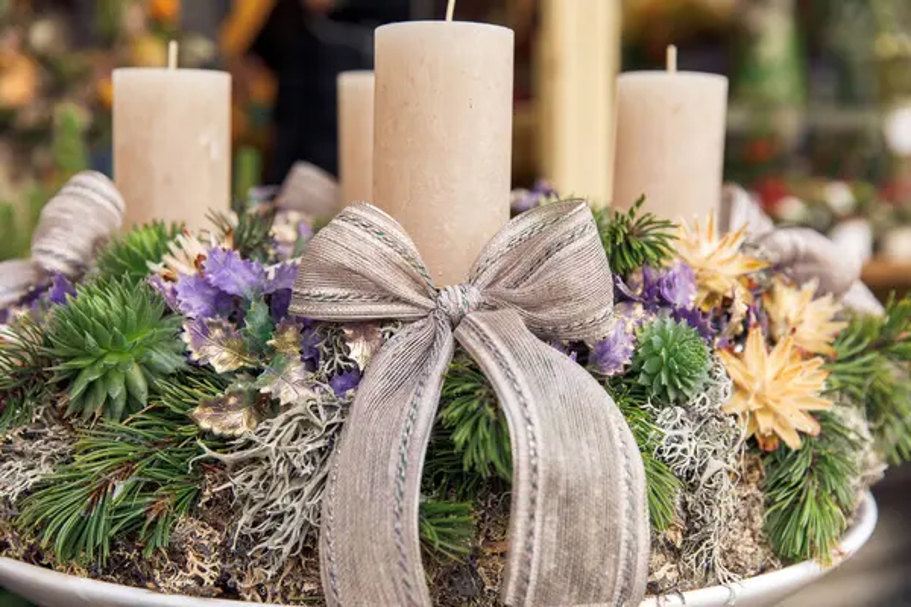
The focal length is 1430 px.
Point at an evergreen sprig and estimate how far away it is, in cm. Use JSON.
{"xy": [123, 480], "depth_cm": 66.1}
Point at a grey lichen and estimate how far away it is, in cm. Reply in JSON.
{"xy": [703, 475], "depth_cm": 68.2}
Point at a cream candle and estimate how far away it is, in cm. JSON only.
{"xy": [444, 137], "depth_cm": 70.9}
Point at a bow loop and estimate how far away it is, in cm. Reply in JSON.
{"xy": [550, 272], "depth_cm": 66.9}
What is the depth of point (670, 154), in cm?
83.7
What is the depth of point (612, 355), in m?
0.685
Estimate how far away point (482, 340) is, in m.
0.644
